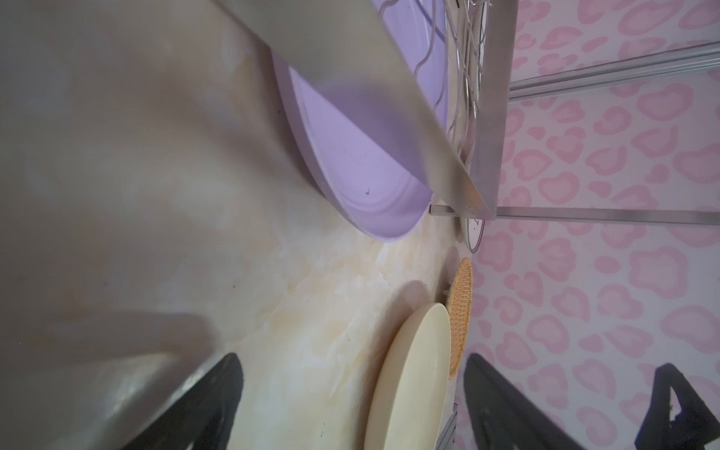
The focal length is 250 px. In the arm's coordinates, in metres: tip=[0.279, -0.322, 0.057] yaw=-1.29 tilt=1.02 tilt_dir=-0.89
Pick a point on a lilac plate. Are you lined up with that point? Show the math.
Lilac plate: at (371, 189)
Spot straight below the gripper: (266, 332)
Offset right in the image: about 0.085 m
Offset up in the image: about 0.063 m
Image right, in the arm's axes = (cos(yaw), sin(yaw)) = (cos(-1.29), sin(-1.29)) = (0.277, -0.961)
Image up, in the arm's axes = (-sin(yaw), cos(yaw)) = (0.961, 0.277)
Move = offset right * image right + offset up * image up = 0.085 * (0.277, -0.961) + 0.063 * (0.961, 0.277) = (0.084, -0.064) m
Goal = tip + move = (0.279, -0.322) + (0.084, -0.064) = (0.363, -0.386) m
Distance to move = sqrt(0.084^2 + (-0.064)^2) = 0.106 m
Lined up (within 0.02 m)? 0.106 >= 0.02, so no
